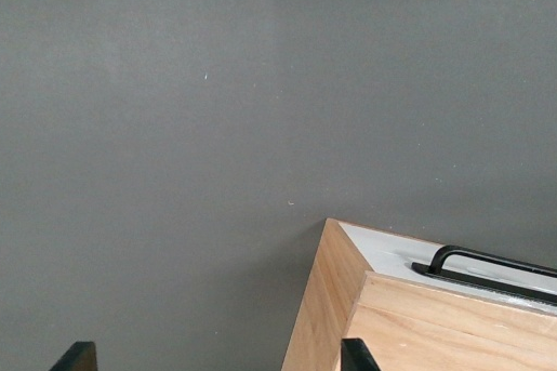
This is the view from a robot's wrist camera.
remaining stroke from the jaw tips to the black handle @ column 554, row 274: 272 mm.
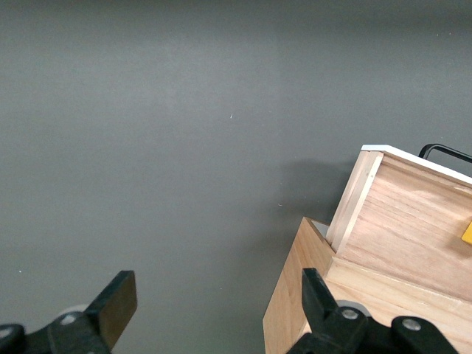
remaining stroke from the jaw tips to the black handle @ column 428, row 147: 265 mm.
